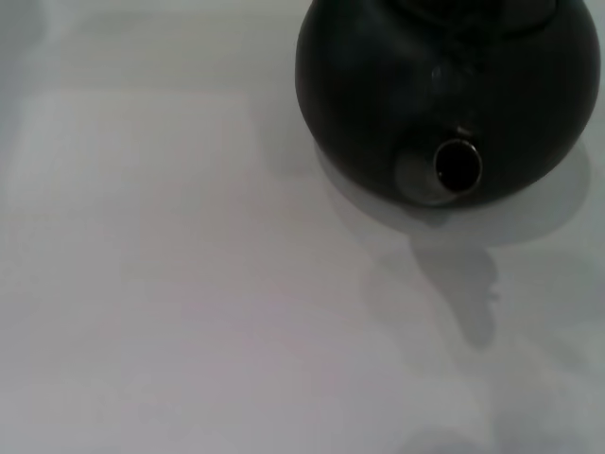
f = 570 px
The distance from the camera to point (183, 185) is twenty-eight centimetres.
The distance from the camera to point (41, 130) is twenty-nine centimetres.
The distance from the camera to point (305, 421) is twenty-one centimetres.
